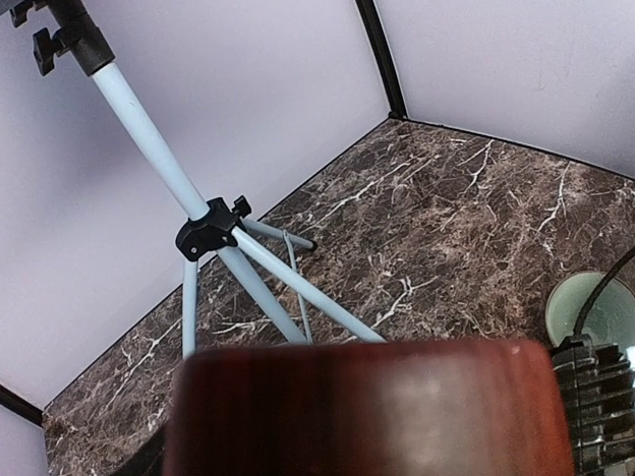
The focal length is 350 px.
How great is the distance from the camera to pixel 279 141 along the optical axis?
72.4 centimetres

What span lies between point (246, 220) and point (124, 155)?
34.0cm

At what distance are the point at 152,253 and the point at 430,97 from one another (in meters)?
0.74

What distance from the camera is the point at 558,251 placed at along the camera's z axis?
41.5cm

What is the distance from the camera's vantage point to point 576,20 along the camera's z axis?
1.296ft

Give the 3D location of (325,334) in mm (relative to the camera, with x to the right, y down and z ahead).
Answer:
(11, 133, 473)

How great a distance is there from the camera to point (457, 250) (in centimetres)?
49.0

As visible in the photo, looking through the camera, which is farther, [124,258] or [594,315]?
[124,258]

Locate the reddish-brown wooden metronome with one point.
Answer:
[366, 409]

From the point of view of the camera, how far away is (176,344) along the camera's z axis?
55.7 centimetres

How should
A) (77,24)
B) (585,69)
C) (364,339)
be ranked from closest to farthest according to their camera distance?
(77,24) → (364,339) → (585,69)

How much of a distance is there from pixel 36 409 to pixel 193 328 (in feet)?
2.11

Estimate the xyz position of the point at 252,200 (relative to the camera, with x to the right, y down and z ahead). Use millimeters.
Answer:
(-138, -80, 738)

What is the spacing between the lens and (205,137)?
622 mm

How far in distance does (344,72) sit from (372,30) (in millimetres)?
142

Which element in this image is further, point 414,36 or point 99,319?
point 414,36

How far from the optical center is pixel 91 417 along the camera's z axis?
48.9 centimetres

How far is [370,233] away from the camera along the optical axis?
22.93 inches
